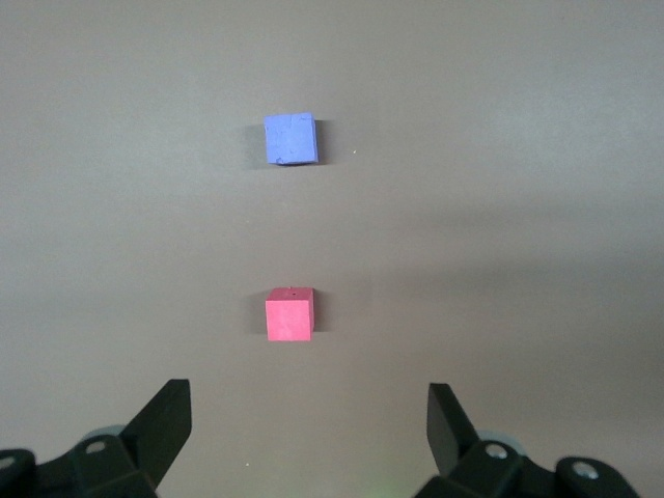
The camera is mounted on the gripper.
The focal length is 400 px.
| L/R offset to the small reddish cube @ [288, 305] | left by 2 in |
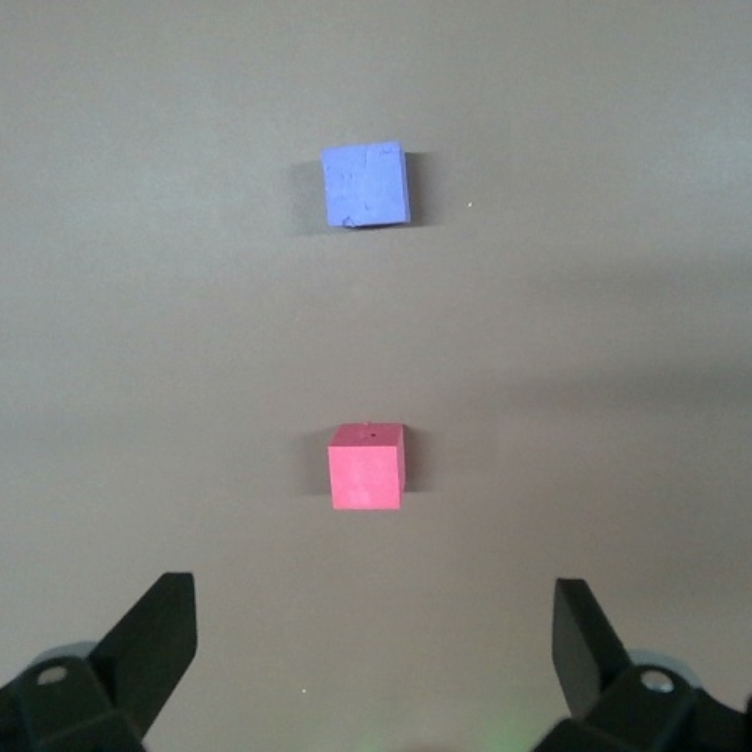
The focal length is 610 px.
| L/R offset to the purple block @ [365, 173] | left by 1 in |
